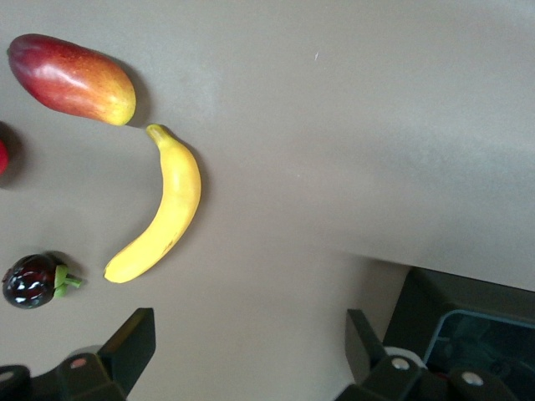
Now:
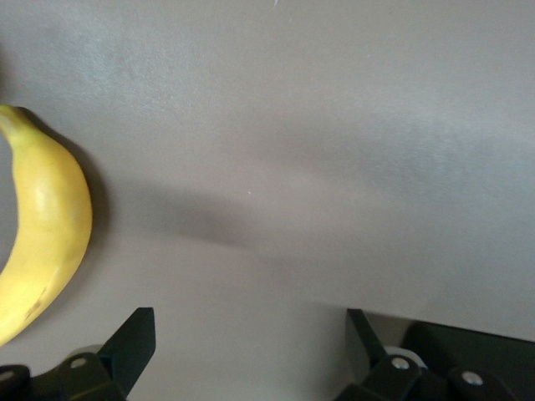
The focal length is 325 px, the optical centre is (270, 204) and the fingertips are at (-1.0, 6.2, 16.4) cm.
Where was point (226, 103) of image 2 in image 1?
[284, 119]
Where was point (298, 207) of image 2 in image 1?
[329, 186]
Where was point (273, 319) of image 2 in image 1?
[312, 263]
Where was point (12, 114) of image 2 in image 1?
[160, 128]
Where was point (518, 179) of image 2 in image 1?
[481, 165]
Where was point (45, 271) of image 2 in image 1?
[177, 222]
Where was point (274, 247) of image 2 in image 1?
[313, 213]
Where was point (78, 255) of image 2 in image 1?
[193, 214]
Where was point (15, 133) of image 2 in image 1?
[162, 140]
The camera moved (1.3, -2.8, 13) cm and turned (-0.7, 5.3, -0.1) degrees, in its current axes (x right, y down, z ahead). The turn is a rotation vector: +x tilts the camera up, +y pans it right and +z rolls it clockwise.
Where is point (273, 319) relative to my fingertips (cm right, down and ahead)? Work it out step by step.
Same point in image 1: (312, 263)
Lens distortion: small
Without the rotation = (312, 263) rotated by (0.7, -5.3, 0.1) degrees = (282, 259)
Parallax in y = 259 − 319 = -60 px
Pixels from centre = 259 − 204 = 55 px
Depth = (focal length × move down − pixels from centre × move ahead) ÷ parallax = (325 × (-2.8) − 55 × 13) ÷ (-60) = (-910 − 715) ÷ (-60) = -1625 ÷ (-60) = 27.1 cm
Right of the camera = (x − centre x) × depth ÷ focal length = (273 − 270) × 27.1 ÷ 325 = 0.3 cm
Down from the camera = (y − centre y) × depth ÷ focal length = (319 − 204) × 27.1 ÷ 325 = 9.6 cm
Offset = (right, down, depth) − fingertips = (0.3, 9.6, 27.1) − (-1.0, 6.2, 16.4) = (1.3, 3.4, 10.7) cm
Between the fingers? no
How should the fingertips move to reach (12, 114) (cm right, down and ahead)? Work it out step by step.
Same point in image 1: (160, 128)
Lens distortion: small
Without the rotation = (160, 128) rotated by (0.7, -5.3, 0.1) degrees = (125, 121)
Parallax in x = 125 − 12 = 113 px
Pixels from centre = 125 − 270 = -145 px
Depth = (focal length × move right − pixels from centre × move ahead) ÷ parallax = (325 × 1.3 − (-145) × 13) ÷ 113 = (422.5 − (-1885)) ÷ 113 = 2307.5 ÷ 113 = 20.4 cm
Right of the camera = (x − centre x) × depth ÷ focal length = (12 − 270) × 20.4 ÷ 325 = -16.2 cm
Down from the camera = (y − centre y) × depth ÷ focal length = (114 − 204) × 20.4 ÷ 325 = -5.6 cm
Offset = (right, down, depth) − fingertips = (-16.2, -5.6, 20.4) − (-1.0, 6.2, 16.4) = (-15.2, -11.8, 4.0) cm
Between the fingers? no
